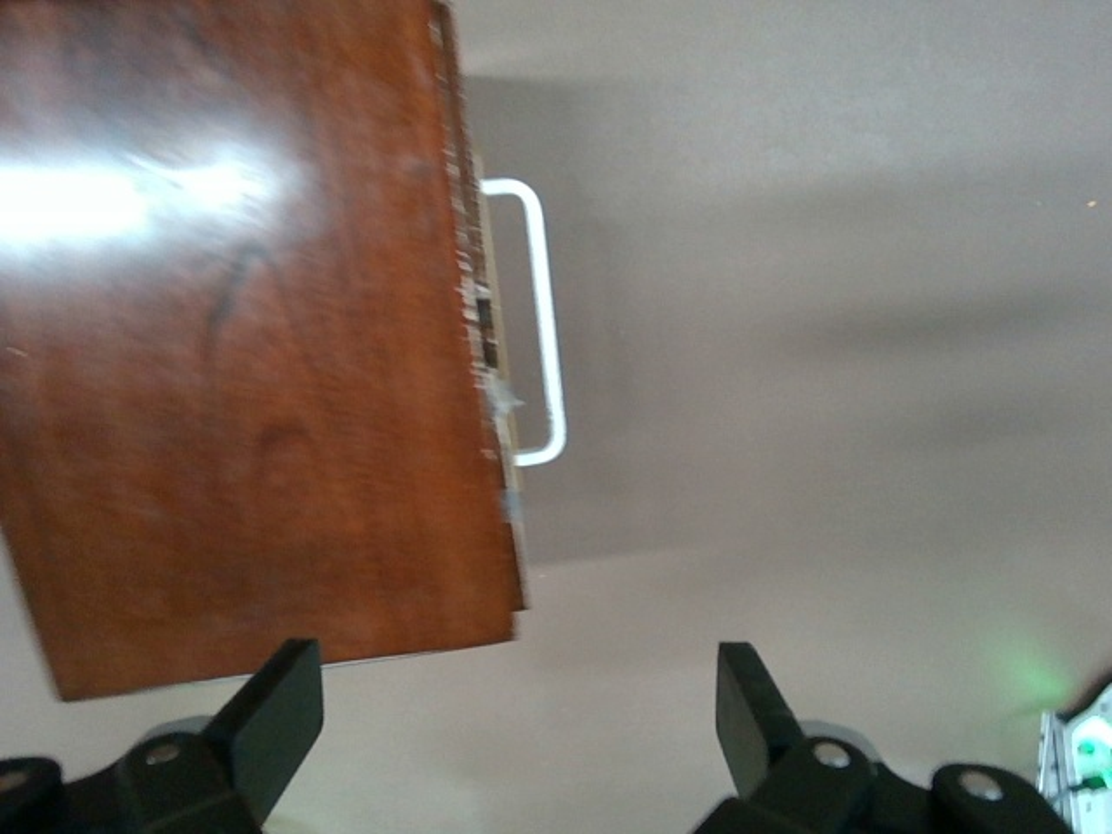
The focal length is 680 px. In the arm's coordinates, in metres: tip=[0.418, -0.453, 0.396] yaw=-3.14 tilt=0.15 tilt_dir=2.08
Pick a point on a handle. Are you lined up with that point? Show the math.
Handle: pixel (544, 324)
Spot straight below the gripper: (513, 456)
Offset right in the picture ~ 0.028 m
Offset up in the picture ~ 0.056 m
Picture right, in the arm's axes = (cos(yaw), sin(yaw)) = (cos(-3.14), sin(-3.14)) = (-1.000, -0.002)
Picture up, in the arm's axes = (-sin(yaw), cos(yaw)) = (0.002, -1.000)
Move = offset right * picture right + offset up * picture up = 0.028 * (-1.000, -0.002) + 0.056 * (0.002, -1.000) = (-0.028, -0.056) m
Target = tip + move = (0.418, -0.453) + (-0.028, -0.056) = (0.390, -0.509) m
Length of the move = sqrt((-0.028)**2 + (-0.056)**2) = 0.063 m
Lined up (within 0.02 m)? 0.063 >= 0.02, so no
